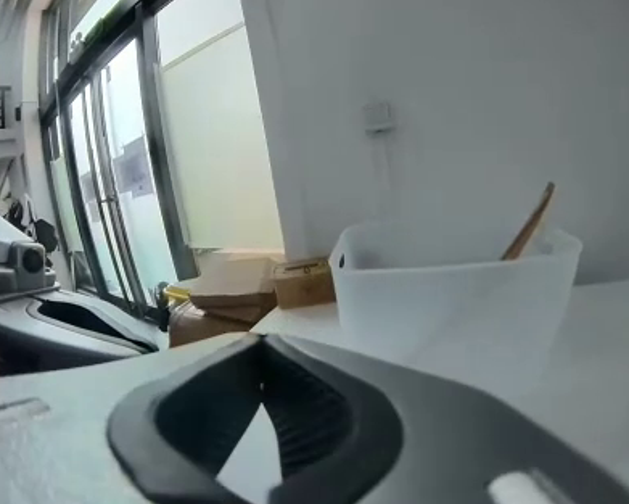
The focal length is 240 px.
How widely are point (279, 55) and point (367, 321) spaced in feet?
2.791

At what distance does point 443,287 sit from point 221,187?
4.231ft

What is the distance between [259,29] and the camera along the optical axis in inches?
24.99

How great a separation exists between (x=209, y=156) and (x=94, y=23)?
206.9 cm

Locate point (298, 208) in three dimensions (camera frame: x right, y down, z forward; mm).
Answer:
(-53, -149, 826)

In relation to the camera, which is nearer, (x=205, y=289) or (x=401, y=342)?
(x=401, y=342)

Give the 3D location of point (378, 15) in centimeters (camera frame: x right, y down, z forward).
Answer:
(24.3, -71.6, 55.3)

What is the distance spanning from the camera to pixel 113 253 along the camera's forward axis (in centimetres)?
181.2

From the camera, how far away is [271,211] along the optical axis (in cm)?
124.3

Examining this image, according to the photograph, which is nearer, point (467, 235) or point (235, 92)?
point (467, 235)

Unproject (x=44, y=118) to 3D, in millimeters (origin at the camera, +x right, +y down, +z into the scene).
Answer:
(-3656, -1736, 1719)

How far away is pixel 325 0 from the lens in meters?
0.564

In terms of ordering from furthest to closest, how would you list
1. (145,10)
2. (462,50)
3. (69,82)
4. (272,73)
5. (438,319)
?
(69,82) → (145,10) → (272,73) → (462,50) → (438,319)

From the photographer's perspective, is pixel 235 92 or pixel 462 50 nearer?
pixel 462 50

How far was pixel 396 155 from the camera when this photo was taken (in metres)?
0.704

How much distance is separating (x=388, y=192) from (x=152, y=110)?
156.1cm

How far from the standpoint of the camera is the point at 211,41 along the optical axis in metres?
1.018

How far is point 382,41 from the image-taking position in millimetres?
585

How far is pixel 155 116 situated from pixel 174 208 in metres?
0.657

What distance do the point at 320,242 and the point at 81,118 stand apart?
2.760 meters

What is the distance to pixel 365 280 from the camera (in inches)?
13.44

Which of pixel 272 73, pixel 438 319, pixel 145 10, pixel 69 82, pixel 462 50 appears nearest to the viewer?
pixel 438 319

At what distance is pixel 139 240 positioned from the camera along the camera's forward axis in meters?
1.704
